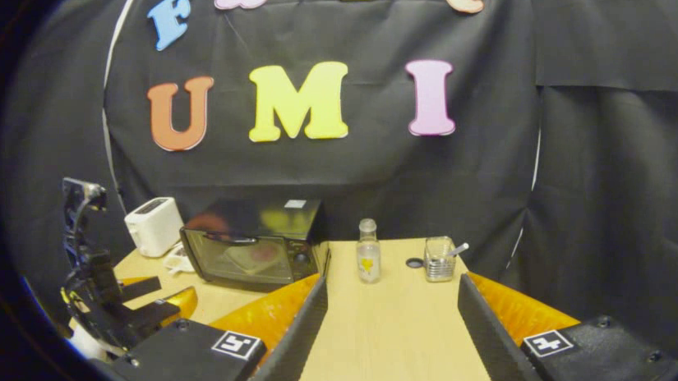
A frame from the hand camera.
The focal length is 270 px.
Question: Could you estimate how far the bottle near column 368, row 252 is from the camera, in centimeters? Use a full sentence.
Answer: From where the picture was taken, the bottle near column 368, row 252 is about 62.7 centimeters away.

Question: What is the distance between the camera and the oven near column 253, row 241, in centimeters? Use a full sentence.
Answer: The camera sees the oven near column 253, row 241 at a depth of 56.9 centimeters.

Question: Depth to point column 232, row 34, please. I need it in centimeters. Use a full sentence.
Answer: The scene depth at point column 232, row 34 is 77.1 centimeters.

Question: dist point column 245, row 11 to the bottle near column 368, row 252, in centimeters? Use a full sentence.
Answer: The vector from point column 245, row 11 to the bottle near column 368, row 252 has a length of 104.8 centimeters.

Question: does point column 245, row 11 sit closer to the lens than point column 179, row 227 does
Return a boolean.
Answer: true

